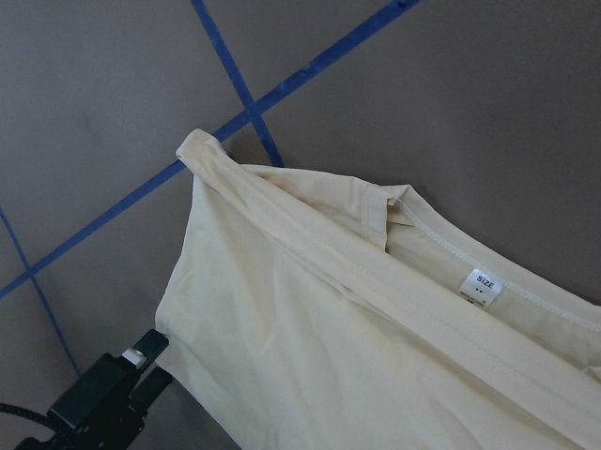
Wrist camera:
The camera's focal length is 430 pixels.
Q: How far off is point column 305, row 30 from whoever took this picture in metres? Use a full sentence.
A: From where the picture was taken, point column 305, row 30 is about 0.292 metres away.
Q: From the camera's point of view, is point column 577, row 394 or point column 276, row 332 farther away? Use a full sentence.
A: In this photo, of point column 276, row 332 and point column 577, row 394, the more distant one is point column 276, row 332.
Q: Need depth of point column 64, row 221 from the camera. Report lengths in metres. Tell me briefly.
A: The depth at point column 64, row 221 is 0.477 metres.
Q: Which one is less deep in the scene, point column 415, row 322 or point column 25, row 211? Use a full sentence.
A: Of point column 415, row 322 and point column 25, row 211, the lower depth value goes to point column 415, row 322.
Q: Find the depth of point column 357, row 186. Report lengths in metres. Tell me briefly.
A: The depth at point column 357, row 186 is 0.286 metres.
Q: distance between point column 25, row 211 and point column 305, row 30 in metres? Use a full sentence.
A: The distance of point column 25, row 211 from point column 305, row 30 is about 0.409 metres.
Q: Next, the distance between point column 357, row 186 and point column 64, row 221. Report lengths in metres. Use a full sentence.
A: The estimated distance from point column 64, row 221 to point column 357, row 186 is 0.354 metres.
